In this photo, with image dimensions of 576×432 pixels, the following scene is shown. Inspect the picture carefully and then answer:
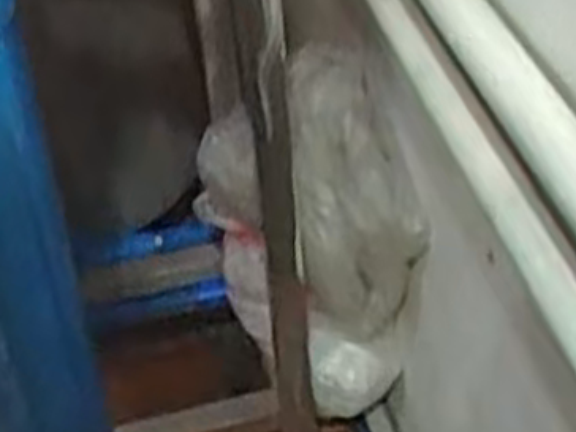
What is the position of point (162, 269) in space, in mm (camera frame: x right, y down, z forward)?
(-145, 62, 1393)

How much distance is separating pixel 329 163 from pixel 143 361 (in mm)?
626

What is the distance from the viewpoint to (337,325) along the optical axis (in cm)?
116.9

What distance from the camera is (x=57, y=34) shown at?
1284 millimetres

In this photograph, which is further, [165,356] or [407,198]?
[165,356]

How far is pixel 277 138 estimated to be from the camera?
919 millimetres

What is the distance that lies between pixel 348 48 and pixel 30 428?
430 millimetres

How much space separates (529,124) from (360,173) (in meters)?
0.38

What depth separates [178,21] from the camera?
136.4 centimetres

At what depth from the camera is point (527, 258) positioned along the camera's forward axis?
62.8 cm

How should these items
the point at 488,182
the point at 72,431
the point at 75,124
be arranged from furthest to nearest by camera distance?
the point at 75,124 → the point at 72,431 → the point at 488,182

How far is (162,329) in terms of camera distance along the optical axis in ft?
4.97

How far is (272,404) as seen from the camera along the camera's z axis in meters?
1.21

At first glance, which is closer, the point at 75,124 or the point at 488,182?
the point at 488,182

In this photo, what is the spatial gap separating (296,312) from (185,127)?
1.300ft

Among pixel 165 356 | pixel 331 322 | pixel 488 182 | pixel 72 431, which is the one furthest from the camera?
pixel 165 356

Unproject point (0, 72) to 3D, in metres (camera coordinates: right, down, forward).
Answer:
(-0.172, -0.087, 0.722)

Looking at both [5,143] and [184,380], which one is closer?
[5,143]

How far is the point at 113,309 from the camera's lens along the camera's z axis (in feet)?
4.67

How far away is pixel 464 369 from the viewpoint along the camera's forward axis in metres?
1.07

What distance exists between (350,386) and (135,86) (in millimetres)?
425

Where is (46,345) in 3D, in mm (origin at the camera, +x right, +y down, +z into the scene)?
(-172, 92, 870)

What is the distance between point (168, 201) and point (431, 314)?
1.529 ft
